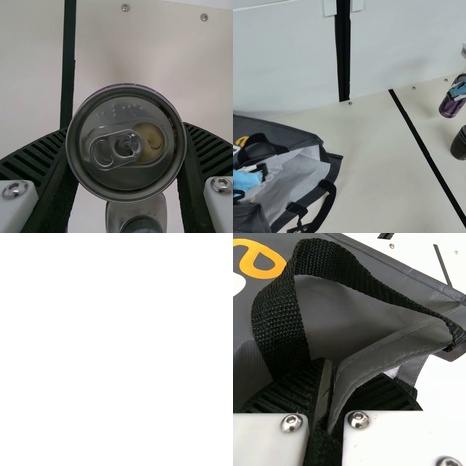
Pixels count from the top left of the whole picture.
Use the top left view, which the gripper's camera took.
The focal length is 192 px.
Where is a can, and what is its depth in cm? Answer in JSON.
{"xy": [124, 108], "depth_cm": 8.9}
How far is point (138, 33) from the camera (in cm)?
32.0
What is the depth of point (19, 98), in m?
0.293
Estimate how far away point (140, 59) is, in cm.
32.1
